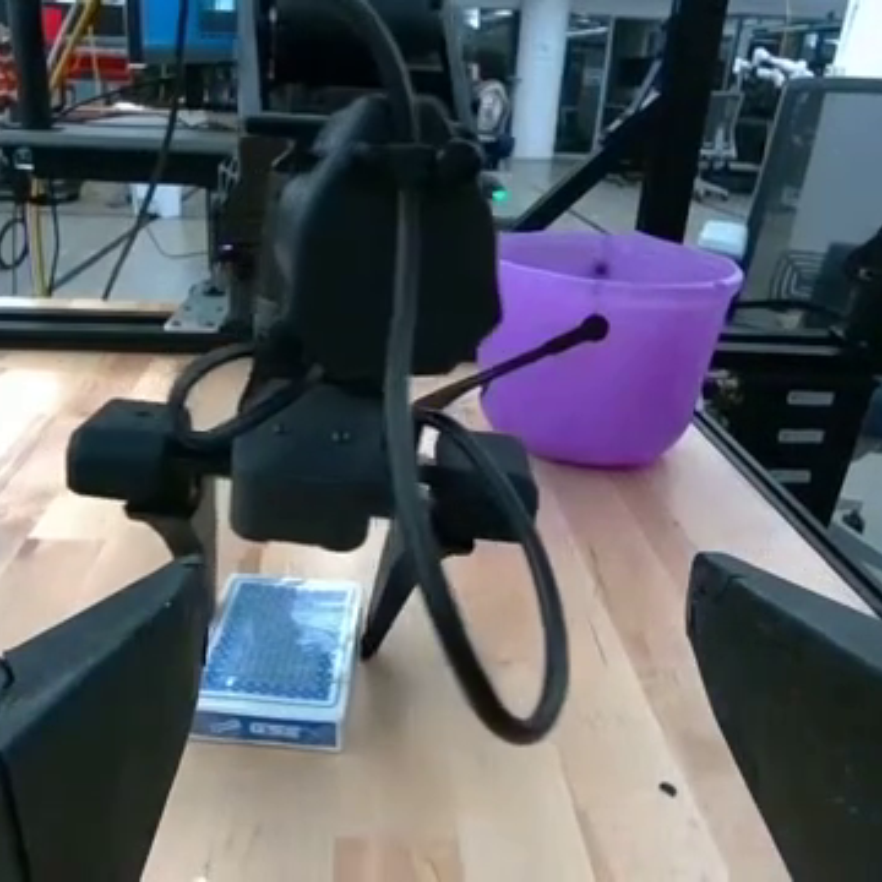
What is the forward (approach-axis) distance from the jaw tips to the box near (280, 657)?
The box near (280, 657): 188 mm.
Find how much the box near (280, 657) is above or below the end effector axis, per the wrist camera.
Nudge it 142 mm down.
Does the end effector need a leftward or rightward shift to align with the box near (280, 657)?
left
